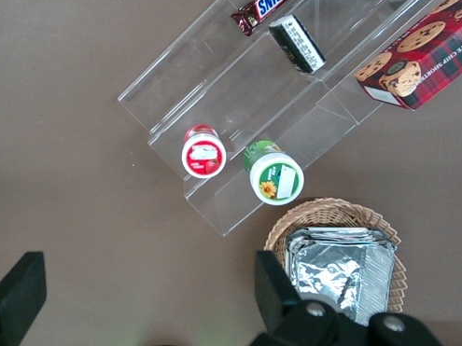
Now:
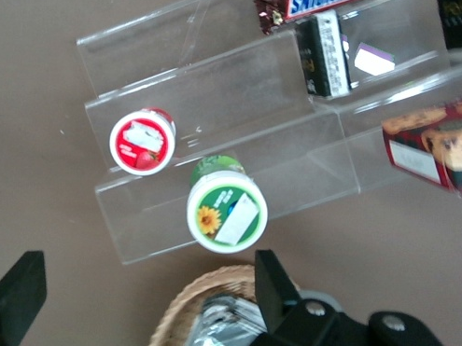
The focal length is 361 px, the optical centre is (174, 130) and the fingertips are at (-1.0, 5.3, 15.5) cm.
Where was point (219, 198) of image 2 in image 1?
[269, 173]
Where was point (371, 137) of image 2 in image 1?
[351, 83]
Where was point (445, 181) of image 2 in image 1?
[403, 104]
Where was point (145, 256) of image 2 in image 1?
[235, 225]
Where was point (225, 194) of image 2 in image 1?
[271, 170]
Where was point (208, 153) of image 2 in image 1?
[248, 142]
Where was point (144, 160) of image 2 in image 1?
[210, 167]
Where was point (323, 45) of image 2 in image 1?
[293, 40]
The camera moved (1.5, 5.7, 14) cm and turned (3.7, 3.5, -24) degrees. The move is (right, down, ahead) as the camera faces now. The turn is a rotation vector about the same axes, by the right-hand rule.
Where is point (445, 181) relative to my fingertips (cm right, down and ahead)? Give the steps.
In image 1: (403, 104)
Lens distortion: small
Without the rotation = (403, 104) rotated by (-3.7, -3.5, 24) degrees = (361, 215)
Disparity in x = 361 − 445 = -84 px
Pixels from centre = 361 − 174 = 187 px
Depth = (focal length × move right − pixels from centre × move ahead) ÷ disparity = (361 × 1.5 − 187 × 14) ÷ (-84) = (541.5 − 2618) ÷ (-84) = -2076.5 ÷ (-84) = 24.7 cm
Right of the camera ≈ 18.8 cm
Down from the camera ≈ 3.6 cm
Offset = (right, down, depth) − fingertips = (18.8, 3.6, 24.7) − (-1.0, 5.3, 15.5) = (19.8, -1.7, 9.2) cm
If I closed now, would that point be between the fingertips? no
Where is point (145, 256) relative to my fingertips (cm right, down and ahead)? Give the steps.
In image 1: (235, 225)
Lens distortion: small
Without the rotation = (235, 225) rotated by (-3.7, -3.5, 24) degrees = (165, 262)
Disparity in x = 165 − 145 = 20 px
Pixels from centre = 165 − 174 = -9 px
Depth = (focal length × move right − pixels from centre × move ahead) ÷ disparity = (361 × 1.5 − (-9) × 14) ÷ 20 = (541.5 − (-126)) ÷ 20 = 667.5 ÷ 20 = 33.4 cm
Right of the camera = (x − centre x) × depth ÷ focal length = (145 − 174) × 33.4 ÷ 361 = -2.7 cm
Down from the camera = (y − centre y) × depth ÷ focal length = (256 − 130) × 33.4 ÷ 361 = 11.7 cm
Offset = (right, down, depth) − fingertips = (-2.7, 11.7, 33.4) − (-1.0, 5.3, 15.5) = (-1.7, 6.4, 17.9) cm
If I closed now, would that point be between the fingertips? no
